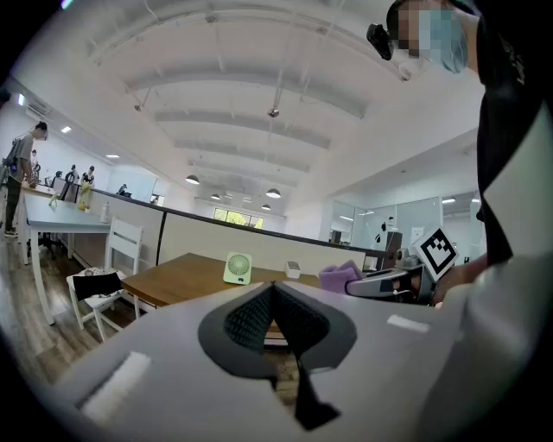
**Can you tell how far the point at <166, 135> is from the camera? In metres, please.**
3.23 meters

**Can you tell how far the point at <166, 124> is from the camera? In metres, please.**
2.86 meters

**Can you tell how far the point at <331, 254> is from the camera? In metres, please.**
1.04 meters

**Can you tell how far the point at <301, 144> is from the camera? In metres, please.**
3.52 meters

